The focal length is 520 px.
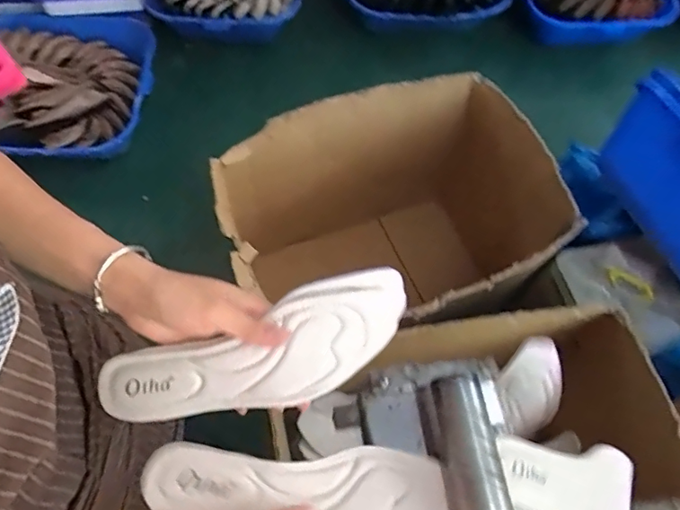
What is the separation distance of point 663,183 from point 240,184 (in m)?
0.967

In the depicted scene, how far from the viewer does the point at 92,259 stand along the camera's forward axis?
35.5 cm

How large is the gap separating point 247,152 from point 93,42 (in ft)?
3.244

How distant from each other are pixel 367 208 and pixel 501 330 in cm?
71.0

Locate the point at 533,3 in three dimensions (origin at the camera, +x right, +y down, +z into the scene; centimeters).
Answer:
(66.1, -86.4, 179.2)

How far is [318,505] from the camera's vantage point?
36.7cm

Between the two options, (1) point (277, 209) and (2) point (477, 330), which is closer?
(2) point (477, 330)

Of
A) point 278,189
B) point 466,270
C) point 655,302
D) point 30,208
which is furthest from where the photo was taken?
point 466,270

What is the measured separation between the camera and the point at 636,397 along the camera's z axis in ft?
2.927

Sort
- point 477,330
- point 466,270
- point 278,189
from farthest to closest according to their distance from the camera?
point 466,270 > point 278,189 > point 477,330

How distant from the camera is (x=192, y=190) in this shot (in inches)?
86.21

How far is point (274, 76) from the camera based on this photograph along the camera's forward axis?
1802 millimetres

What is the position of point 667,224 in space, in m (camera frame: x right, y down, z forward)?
(0.777, -0.072, 1.248)

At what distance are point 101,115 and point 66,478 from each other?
147.7 cm

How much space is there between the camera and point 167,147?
2.139m

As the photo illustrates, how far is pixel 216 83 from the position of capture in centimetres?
195.0

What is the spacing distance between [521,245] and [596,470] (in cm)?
93.6

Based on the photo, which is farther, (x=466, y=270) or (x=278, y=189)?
(x=466, y=270)

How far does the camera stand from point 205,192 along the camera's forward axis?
85.07 inches

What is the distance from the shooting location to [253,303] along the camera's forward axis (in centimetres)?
36.7

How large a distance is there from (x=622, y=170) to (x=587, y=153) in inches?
3.92

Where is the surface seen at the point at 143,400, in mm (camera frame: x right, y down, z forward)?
(-144, 106, 374)
